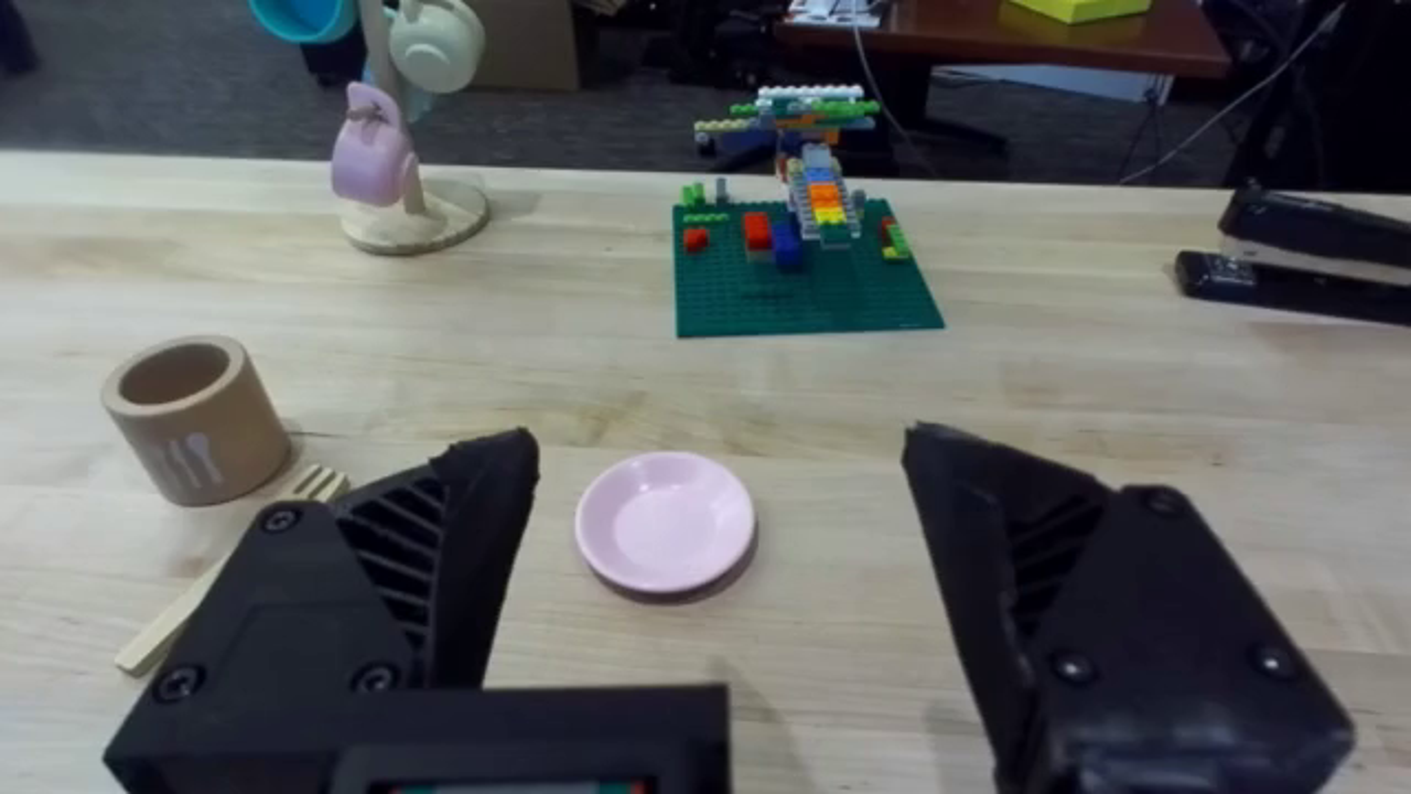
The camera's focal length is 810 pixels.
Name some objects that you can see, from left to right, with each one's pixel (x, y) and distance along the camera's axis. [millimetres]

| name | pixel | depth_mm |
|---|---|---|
| brown wooden cup | [197, 413] | 348 |
| wooden fork | [325, 484] | 384 |
| pink cup | [373, 157] | 497 |
| white cup | [439, 45] | 490 |
| pink plate | [653, 521] | 362 |
| green lego baseplate | [717, 290] | 510 |
| black stapler | [1299, 254] | 501 |

